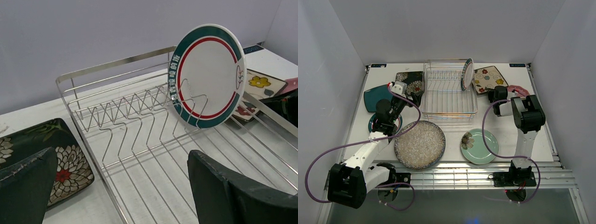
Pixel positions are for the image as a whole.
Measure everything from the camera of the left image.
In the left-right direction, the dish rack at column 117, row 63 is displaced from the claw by 1.0 in to the left.
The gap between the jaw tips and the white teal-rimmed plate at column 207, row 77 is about 15.0 in.
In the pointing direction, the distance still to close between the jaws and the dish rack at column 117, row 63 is 13.9 in.
